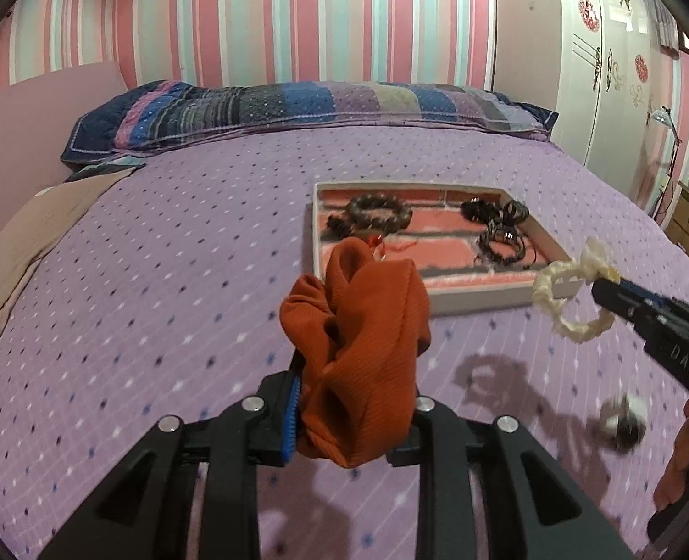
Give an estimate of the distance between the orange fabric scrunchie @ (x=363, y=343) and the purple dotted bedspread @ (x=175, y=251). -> 36cm.
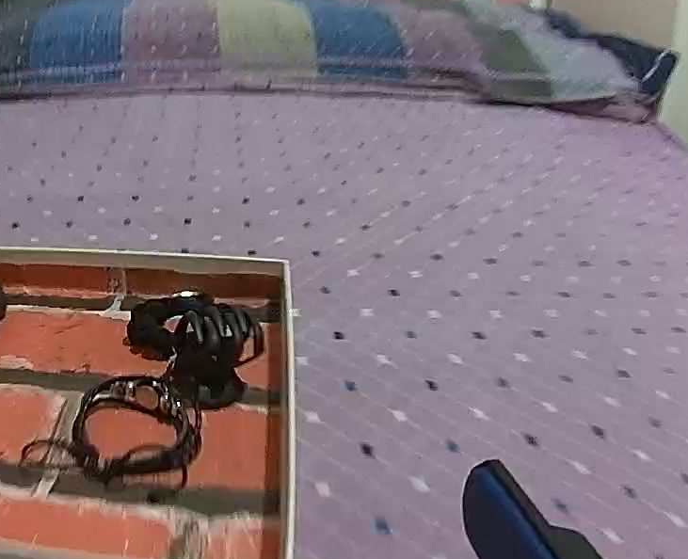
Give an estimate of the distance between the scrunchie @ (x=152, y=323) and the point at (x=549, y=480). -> 26cm.
